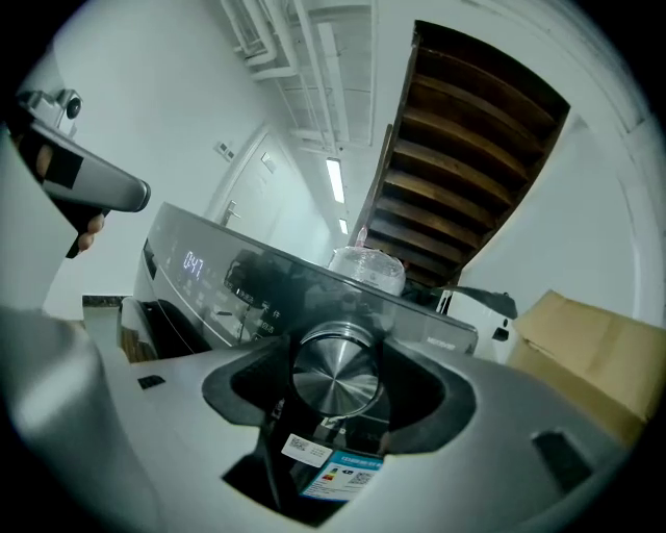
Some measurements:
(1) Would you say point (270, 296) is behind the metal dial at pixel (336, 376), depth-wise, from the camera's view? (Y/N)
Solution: Y.
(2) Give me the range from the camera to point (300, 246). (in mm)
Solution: I'd estimate 3416 mm.
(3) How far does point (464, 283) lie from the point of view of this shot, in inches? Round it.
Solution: 59 in from the camera.
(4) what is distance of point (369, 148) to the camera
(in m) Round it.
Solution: I'd estimate 1.57 m.
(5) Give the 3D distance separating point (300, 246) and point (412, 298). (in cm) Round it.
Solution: It comes to 256 cm.
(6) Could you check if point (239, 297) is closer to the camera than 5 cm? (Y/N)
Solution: N.
